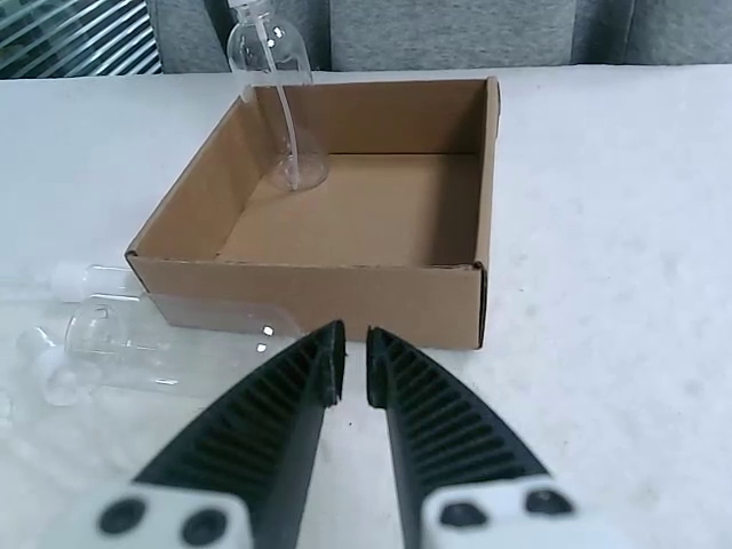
<question>What depth would a depth sensor at the camera report for the bare bottle at <149, 348>? Round it.</question>
<answer>25 cm</answer>
<question>How much further away from here is the spot at pixel <76, 337> than the spot at pixel <599, 490>? Round it.</question>
<answer>5 cm</answer>
<question>distance camera the spot at pixel <185, 237>
Round it.</question>
<answer>29 cm</answer>
<question>The spot at pixel <63, 372> is how far from the camera? Round it.</question>
<answer>24 cm</answer>
<question>Depth of the spot at pixel <336, 23> minus depth of the spot at pixel <626, 339>? Round it.</question>
<answer>22 cm</answer>
<question>So how far away from us is the spot at pixel <642, 81> in this picture? Round it.</question>
<answer>43 cm</answer>
<question>distance from the bare bottle at <149, 348> to the spot at pixel <185, 237>? Round it.</question>
<answer>7 cm</answer>
